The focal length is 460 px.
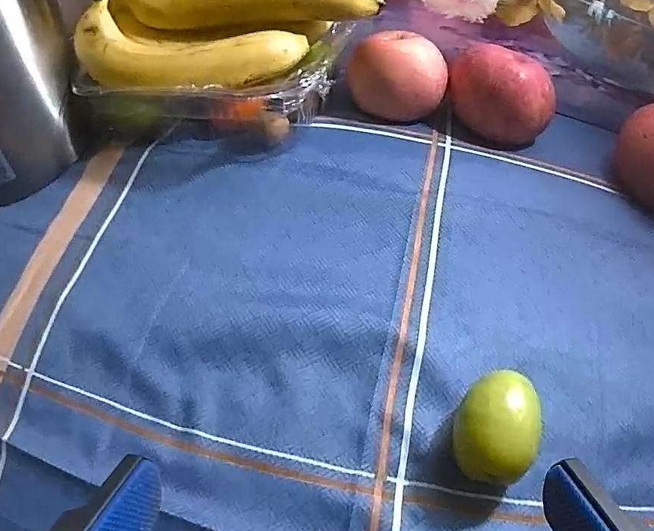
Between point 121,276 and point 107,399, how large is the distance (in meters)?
0.074

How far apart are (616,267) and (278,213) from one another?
0.698 ft

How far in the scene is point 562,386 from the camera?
208mm

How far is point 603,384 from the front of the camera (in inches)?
8.14

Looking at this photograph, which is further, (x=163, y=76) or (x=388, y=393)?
(x=163, y=76)

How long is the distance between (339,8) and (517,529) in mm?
309

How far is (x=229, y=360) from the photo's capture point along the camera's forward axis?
0.715ft

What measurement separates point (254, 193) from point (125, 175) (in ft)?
0.322

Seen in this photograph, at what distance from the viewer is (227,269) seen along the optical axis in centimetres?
24.9

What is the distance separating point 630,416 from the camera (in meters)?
0.195

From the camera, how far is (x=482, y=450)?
165 millimetres

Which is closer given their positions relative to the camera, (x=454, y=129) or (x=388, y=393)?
(x=388, y=393)

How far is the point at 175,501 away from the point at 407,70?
0.288 meters

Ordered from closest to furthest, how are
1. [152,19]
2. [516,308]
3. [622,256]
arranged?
[516,308], [622,256], [152,19]

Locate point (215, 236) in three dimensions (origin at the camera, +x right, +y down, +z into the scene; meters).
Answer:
(-0.064, -0.017, 0.262)

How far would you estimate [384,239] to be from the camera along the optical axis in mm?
261

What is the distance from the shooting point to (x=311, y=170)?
292 mm

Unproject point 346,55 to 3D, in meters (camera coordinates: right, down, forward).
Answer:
(0.013, -0.157, 0.318)

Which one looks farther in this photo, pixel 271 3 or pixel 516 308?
pixel 271 3

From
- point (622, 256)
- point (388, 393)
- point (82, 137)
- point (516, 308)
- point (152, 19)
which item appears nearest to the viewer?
point (388, 393)

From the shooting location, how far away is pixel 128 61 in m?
0.265

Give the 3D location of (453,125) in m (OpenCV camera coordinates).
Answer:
(0.091, -0.105, 0.322)

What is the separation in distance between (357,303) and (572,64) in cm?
27.3
